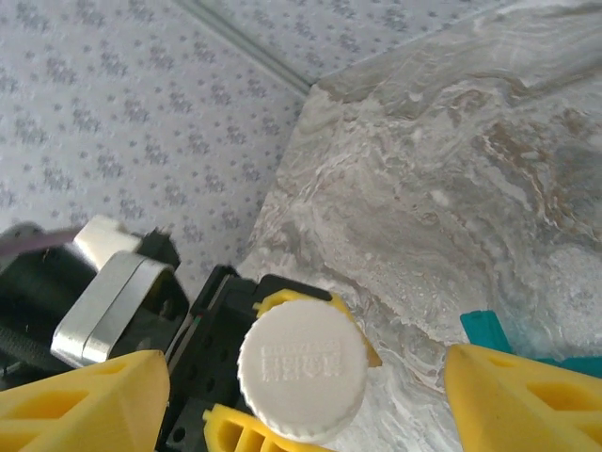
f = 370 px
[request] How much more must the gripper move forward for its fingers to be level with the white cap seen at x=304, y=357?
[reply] Around 17 mm forward.
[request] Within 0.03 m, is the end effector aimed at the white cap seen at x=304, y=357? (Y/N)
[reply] Y
